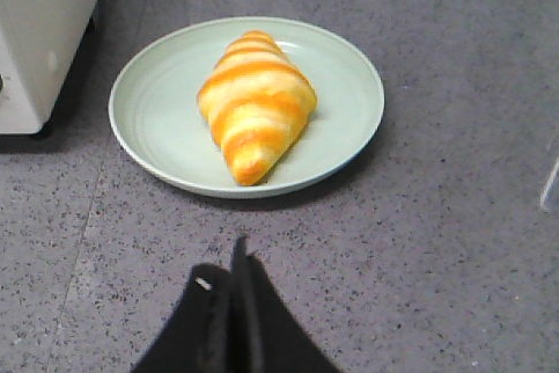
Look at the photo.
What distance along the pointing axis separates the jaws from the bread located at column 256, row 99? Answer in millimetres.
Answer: 267 mm.
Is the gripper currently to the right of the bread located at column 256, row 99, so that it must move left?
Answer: Nope.
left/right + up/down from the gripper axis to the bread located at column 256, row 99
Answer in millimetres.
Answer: 21 mm right, 30 mm down.
